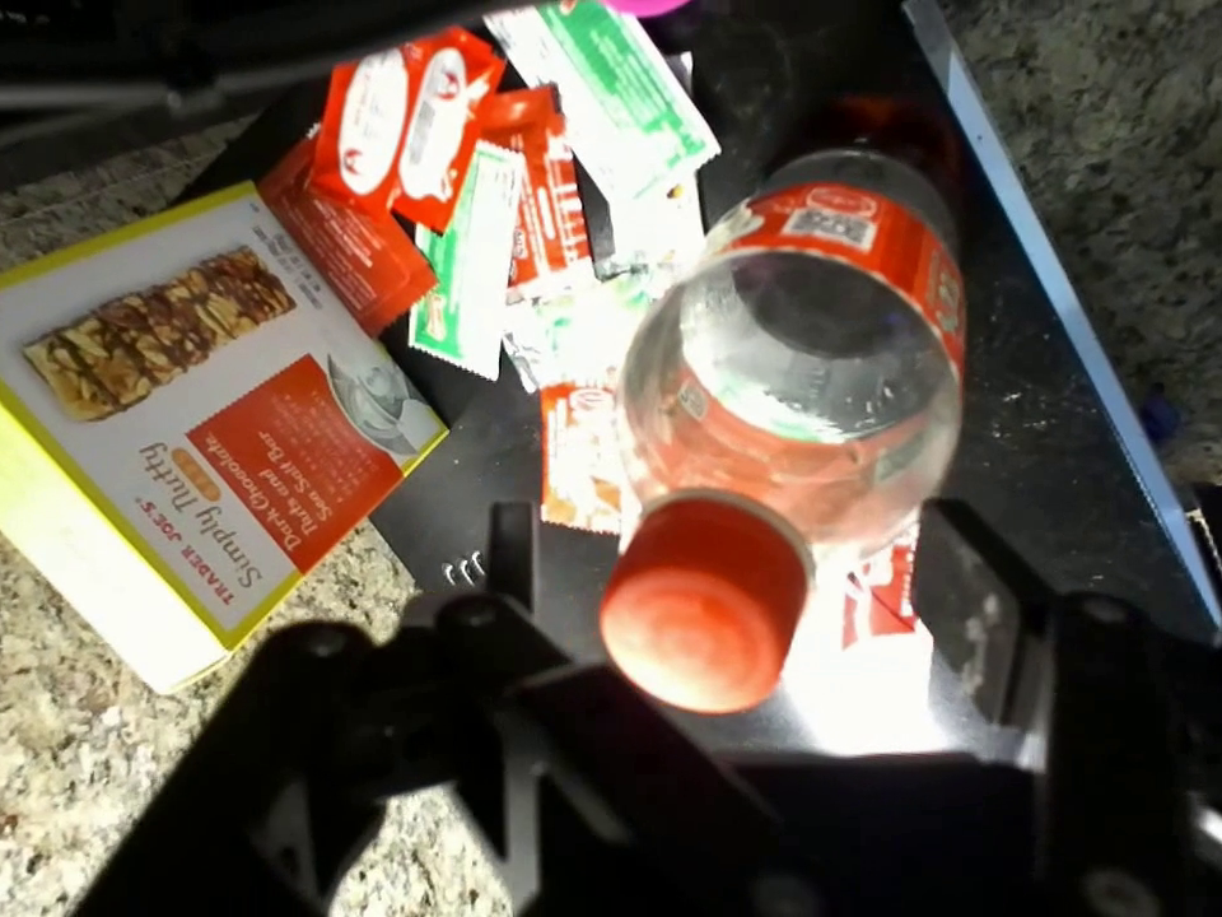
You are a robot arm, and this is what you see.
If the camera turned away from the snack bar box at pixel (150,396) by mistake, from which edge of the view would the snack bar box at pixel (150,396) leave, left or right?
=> left
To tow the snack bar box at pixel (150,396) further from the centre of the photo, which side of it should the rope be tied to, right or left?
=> left
